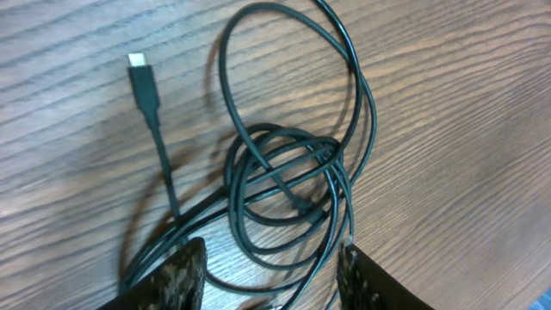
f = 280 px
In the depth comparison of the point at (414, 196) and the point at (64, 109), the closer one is the point at (64, 109).
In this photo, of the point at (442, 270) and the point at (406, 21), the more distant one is the point at (442, 270).
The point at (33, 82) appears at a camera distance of 13.8cm.
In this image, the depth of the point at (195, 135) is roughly 17.5cm.
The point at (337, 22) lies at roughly 19.5cm from the camera.
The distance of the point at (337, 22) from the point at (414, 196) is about 17.5cm.
